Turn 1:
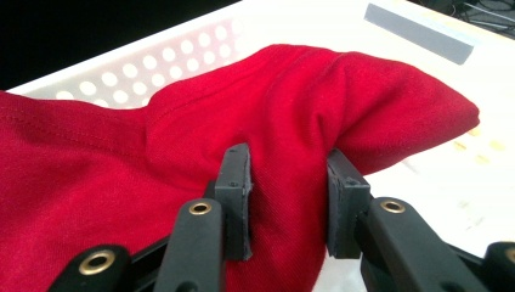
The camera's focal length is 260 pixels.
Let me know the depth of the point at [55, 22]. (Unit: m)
~0.411 meters

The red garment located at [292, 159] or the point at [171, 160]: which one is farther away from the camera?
the point at [171, 160]

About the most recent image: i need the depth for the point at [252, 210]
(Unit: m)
~0.087 meters

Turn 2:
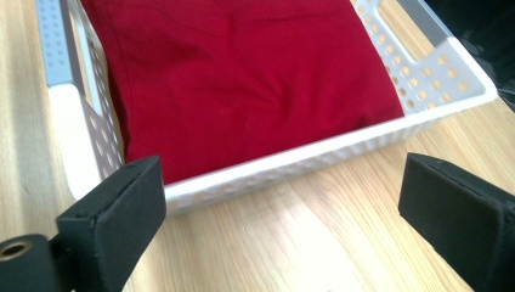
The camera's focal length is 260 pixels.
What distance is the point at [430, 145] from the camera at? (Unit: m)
~0.287 meters

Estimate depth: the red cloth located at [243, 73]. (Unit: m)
~0.203 meters

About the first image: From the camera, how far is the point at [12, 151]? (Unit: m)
~0.109 meters

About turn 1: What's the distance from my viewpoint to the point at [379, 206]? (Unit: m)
~0.069 meters

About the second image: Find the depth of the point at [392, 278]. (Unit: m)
~0.209 meters

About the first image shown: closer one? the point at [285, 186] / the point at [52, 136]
the point at [285, 186]

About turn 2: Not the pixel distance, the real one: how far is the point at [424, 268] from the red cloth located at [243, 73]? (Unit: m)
~0.219 meters

